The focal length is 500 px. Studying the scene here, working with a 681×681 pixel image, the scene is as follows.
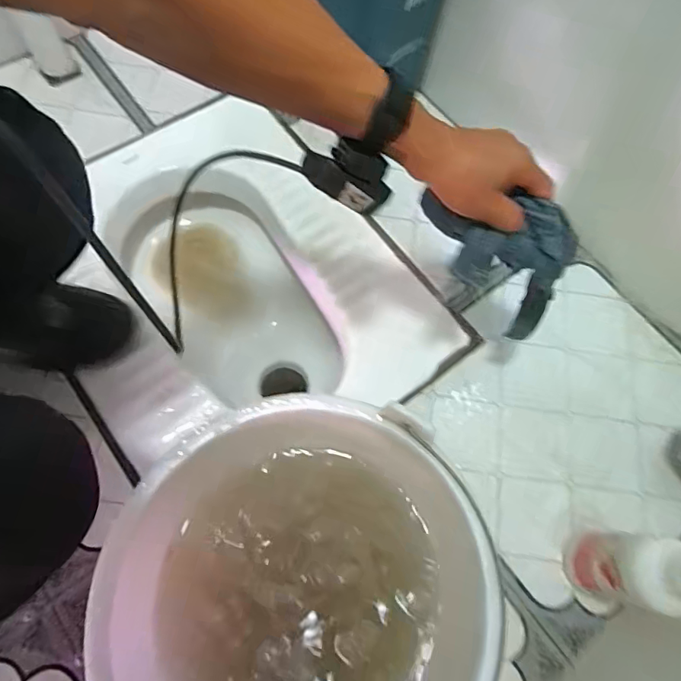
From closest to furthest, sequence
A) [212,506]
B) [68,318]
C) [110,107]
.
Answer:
[212,506] → [68,318] → [110,107]

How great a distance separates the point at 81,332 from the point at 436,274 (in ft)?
1.490

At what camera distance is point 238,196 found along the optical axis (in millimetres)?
777

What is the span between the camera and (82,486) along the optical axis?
31.1cm

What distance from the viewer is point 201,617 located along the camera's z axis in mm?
407

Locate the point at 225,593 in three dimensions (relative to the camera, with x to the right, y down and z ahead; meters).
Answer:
(-0.097, 0.215, 0.422)

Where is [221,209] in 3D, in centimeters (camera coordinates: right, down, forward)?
(-19.8, -21.9, 83.1)

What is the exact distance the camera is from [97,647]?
0.361 m

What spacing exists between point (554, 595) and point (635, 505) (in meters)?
0.149

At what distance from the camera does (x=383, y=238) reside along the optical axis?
71.0cm

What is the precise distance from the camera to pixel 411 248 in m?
0.696

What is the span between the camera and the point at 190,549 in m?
0.431

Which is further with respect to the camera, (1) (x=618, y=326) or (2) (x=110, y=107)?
(2) (x=110, y=107)

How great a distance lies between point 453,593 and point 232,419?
0.246m

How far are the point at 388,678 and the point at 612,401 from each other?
43.0cm

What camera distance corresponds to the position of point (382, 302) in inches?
26.86

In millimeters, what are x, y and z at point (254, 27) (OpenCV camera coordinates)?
(-49, -178, 284)

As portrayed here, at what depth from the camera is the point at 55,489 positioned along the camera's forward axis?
11.99 inches

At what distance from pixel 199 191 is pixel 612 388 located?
677mm

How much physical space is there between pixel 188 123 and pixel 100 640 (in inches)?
27.12

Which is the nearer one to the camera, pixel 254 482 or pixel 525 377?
pixel 254 482

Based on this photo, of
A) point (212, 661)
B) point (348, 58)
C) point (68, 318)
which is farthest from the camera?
point (68, 318)

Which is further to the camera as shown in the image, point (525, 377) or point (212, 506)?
point (525, 377)
